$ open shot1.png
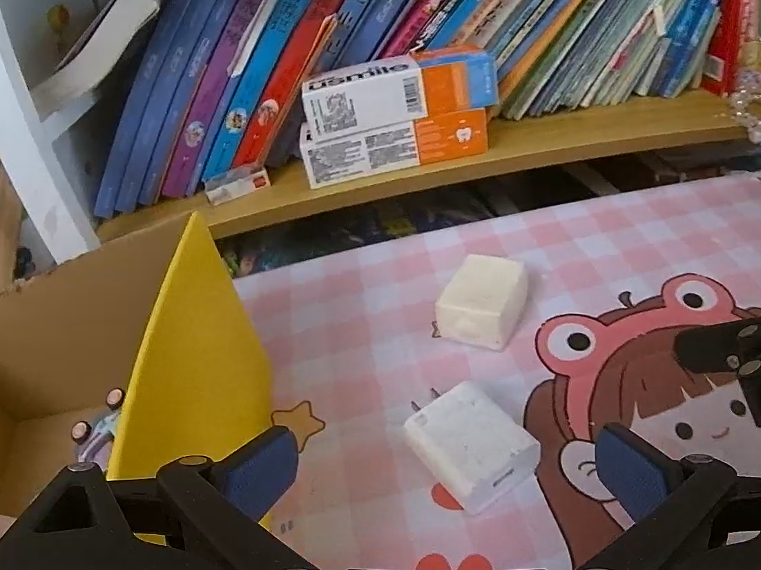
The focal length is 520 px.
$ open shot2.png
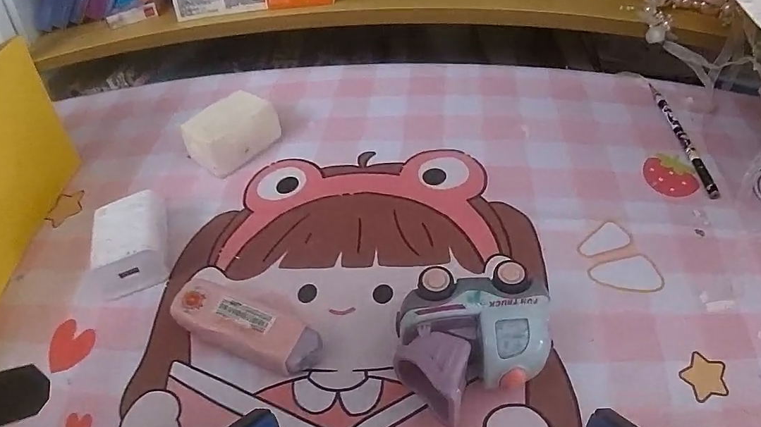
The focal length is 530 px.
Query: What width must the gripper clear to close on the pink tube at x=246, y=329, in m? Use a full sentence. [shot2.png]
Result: The span of the pink tube at x=246, y=329 from edge to edge is 0.03 m.
